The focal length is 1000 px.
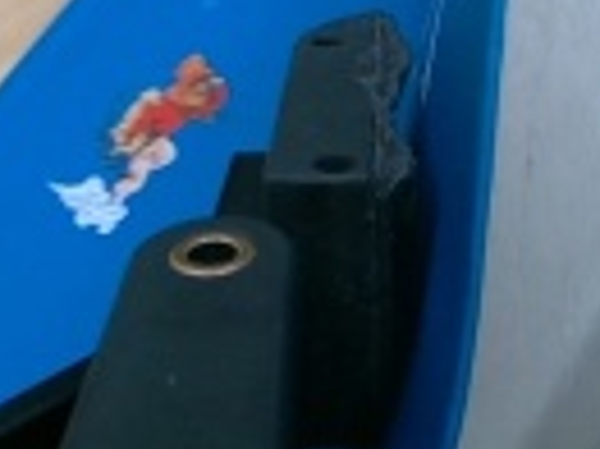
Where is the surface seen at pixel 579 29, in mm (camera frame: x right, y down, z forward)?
(24, -16, 81)

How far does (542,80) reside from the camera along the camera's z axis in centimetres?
8.0

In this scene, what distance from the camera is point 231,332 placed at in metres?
0.07

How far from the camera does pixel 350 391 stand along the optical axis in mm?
86

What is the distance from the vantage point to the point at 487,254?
81 mm

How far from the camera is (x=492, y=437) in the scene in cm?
8.5

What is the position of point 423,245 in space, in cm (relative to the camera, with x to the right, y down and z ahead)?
(1.1, 0.2, 9.1)

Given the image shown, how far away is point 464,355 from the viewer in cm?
8.2

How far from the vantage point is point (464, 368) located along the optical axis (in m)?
0.08

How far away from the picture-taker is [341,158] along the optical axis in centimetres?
8.5

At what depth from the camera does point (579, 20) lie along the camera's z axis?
3.19 inches

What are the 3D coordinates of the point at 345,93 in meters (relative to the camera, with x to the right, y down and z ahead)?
(0.005, -0.013, 0.098)
